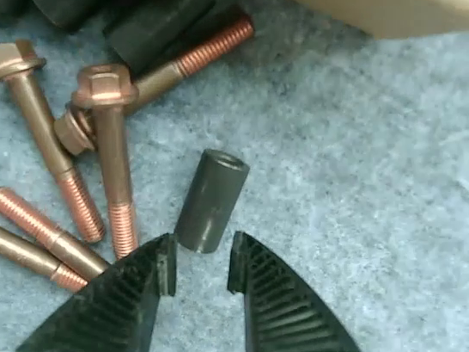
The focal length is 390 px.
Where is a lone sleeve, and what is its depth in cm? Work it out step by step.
Pixel: (211, 201)
Edge pixels: (190, 250), (229, 154)
Size in pixels = √((229 - 190)² + (250 - 154)²) = 104 px
True size ≈ 3.7 cm
Distance = focal length · true size / size in pixels = 390 · 3.7 / 104 = 13.9 cm
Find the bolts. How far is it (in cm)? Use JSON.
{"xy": [112, 155], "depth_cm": 12.9}
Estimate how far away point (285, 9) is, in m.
0.13
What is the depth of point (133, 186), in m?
0.15
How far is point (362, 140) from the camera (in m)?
0.14
